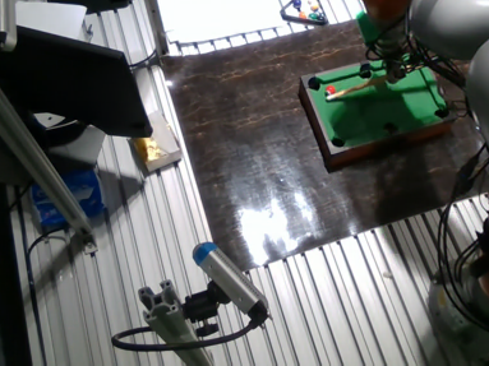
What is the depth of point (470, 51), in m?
0.925
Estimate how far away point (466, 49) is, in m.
0.922
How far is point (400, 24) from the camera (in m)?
1.177
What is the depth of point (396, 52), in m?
1.295
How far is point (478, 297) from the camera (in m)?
0.997
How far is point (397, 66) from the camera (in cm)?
133.7
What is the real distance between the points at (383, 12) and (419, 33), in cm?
16.6
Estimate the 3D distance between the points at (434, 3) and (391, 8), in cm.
18.3
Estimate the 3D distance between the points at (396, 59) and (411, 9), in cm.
34.2
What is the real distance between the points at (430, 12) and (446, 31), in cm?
4.3
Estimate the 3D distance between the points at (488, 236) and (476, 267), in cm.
6.3
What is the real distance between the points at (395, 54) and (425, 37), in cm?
33.7
